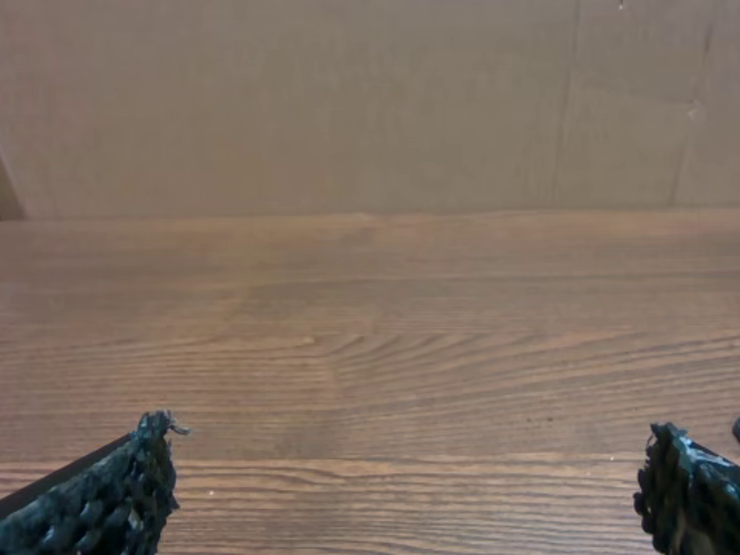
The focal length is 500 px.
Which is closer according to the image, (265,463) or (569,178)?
(265,463)

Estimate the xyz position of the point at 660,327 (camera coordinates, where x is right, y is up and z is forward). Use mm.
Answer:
(235, -41, 385)

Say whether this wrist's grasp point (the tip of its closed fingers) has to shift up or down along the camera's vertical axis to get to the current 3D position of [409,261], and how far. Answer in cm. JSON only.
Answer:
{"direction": "up", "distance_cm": 5.0}

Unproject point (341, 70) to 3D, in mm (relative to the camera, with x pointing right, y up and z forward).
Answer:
(-30, 227, 553)

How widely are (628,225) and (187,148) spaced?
52.1 centimetres

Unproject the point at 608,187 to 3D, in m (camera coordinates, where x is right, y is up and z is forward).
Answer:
(0.289, 0.110, 0.584)

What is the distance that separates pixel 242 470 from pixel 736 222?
573 millimetres

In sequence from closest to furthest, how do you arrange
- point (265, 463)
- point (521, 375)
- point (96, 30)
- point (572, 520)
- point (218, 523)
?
1. point (572, 520)
2. point (218, 523)
3. point (265, 463)
4. point (521, 375)
5. point (96, 30)

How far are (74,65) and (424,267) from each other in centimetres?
44.8

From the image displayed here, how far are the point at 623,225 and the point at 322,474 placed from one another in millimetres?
440

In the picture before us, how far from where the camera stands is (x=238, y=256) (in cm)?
54.7

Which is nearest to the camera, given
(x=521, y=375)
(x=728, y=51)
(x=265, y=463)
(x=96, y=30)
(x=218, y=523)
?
(x=218, y=523)

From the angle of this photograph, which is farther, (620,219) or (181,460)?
(620,219)

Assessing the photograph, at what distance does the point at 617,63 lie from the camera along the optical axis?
52.1 centimetres

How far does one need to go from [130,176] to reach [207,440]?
1.398 feet

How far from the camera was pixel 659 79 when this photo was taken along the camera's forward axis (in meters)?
0.52

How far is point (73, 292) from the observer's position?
506 millimetres

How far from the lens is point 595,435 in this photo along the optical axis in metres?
0.30

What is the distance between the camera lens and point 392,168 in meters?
0.60

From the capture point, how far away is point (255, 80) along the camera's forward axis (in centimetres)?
56.7

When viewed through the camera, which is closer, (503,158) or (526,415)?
(526,415)

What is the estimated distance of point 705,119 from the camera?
0.54 m

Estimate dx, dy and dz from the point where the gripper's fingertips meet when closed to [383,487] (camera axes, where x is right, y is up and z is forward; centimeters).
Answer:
(0.0, -8.5, 18.8)

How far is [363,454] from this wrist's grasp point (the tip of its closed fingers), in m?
0.22

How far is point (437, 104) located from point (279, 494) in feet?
1.44

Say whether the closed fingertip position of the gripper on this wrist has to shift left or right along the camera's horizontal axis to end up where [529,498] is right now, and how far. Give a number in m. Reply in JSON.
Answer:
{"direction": "right", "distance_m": 0.080}

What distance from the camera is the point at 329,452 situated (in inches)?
12.15
